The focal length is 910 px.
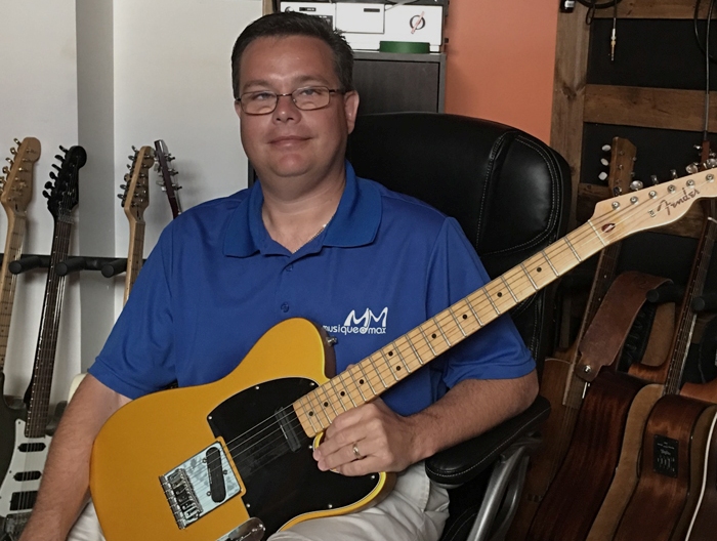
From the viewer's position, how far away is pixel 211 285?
164 cm

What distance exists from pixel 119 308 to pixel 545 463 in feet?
4.72

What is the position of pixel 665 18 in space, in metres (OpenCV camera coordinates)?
(0.93, -0.77, 2.78)

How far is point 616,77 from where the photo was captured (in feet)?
9.77

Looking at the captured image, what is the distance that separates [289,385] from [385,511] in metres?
0.25

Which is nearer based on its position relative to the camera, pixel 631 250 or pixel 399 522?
pixel 399 522

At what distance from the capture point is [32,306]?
2734mm

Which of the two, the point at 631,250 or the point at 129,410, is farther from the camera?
the point at 631,250

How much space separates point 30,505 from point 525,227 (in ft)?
5.32

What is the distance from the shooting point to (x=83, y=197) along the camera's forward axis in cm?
273

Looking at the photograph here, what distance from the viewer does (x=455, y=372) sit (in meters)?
1.56

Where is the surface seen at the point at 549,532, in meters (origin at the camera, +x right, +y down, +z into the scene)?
(0.49, 0.67, 2.33)

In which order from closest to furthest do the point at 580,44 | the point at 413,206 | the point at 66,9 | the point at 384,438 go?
the point at 384,438 < the point at 413,206 < the point at 66,9 < the point at 580,44

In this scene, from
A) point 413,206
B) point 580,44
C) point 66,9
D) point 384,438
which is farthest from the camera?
point 580,44

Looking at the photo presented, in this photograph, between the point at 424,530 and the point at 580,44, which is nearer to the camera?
the point at 424,530

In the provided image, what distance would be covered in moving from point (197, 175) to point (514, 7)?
1272mm

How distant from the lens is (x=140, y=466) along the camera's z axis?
60.3 inches

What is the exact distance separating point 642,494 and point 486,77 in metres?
1.67

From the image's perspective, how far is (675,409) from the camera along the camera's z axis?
6.89ft

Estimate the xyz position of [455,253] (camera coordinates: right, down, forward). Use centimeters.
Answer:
(17, -3, 156)

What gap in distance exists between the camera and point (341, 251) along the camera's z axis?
1.58 meters

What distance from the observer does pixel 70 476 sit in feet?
5.19

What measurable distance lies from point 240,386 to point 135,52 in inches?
68.7
